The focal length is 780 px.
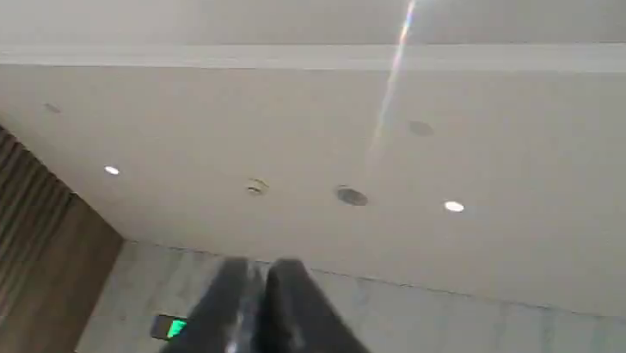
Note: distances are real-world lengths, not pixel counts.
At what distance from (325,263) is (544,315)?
1.201 meters

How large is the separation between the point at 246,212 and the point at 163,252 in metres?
1.234

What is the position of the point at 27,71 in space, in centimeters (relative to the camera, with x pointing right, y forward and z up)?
(-130.0, 348.3, 47.9)

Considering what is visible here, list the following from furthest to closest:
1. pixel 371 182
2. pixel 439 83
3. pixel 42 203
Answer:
1. pixel 42 203
2. pixel 371 182
3. pixel 439 83

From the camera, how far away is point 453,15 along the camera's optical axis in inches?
111.76

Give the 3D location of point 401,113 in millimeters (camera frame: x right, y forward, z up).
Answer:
(330, 2923, 236)

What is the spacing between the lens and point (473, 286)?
13.830 ft

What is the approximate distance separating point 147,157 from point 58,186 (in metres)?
1.088

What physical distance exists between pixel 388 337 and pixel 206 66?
2176 millimetres

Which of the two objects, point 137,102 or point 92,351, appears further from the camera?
point 92,351

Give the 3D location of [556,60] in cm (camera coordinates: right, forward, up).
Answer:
(76.2, 249.4, 36.4)

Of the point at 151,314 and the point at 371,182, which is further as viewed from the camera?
the point at 151,314

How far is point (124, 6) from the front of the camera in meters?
3.527

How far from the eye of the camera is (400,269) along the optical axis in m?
4.310

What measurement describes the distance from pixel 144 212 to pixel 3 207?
79.9cm

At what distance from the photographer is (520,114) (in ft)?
8.920

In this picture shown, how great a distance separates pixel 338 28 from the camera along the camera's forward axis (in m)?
3.023

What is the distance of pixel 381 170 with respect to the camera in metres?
3.369

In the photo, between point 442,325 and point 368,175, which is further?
point 442,325

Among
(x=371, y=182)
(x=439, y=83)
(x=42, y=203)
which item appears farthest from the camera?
(x=42, y=203)

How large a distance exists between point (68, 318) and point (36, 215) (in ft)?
2.422

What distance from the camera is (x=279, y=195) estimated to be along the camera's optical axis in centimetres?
387.6

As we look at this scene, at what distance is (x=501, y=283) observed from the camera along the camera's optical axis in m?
4.077
